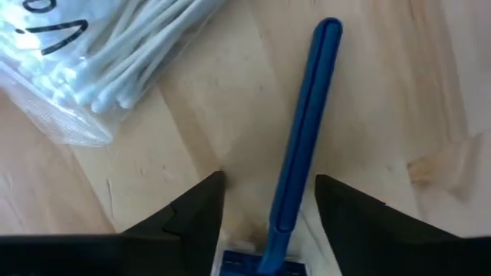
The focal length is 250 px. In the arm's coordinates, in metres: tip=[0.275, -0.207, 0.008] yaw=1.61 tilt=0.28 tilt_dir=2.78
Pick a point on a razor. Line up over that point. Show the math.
Razor: at (302, 131)
Spot straight below the gripper: (270, 183)
Offset right in the picture ≈ 0.010 m
Offset up in the picture ≈ 0.024 m
Picture right, in the arm's axes = (cos(yaw), sin(yaw)) = (cos(1.61), sin(1.61)) = (-0.039, 0.999)
Picture up, in the arm's axes = (-sin(yaw), cos(yaw)) = (-0.999, -0.039)
Move = offset right × picture right + offset up × picture up = 0.010 × (-0.039, 0.999) + 0.024 × (-0.999, -0.039) = (-0.024, 0.009) m
New position = tip + move = (0.275, -0.207) + (-0.024, 0.009) = (0.251, -0.198) m
Distance to move = √((-0.024)² + 0.009²) = 0.026 m
Lined up before moving (within 0.02 m)? 0.026 ≥ 0.02, so no
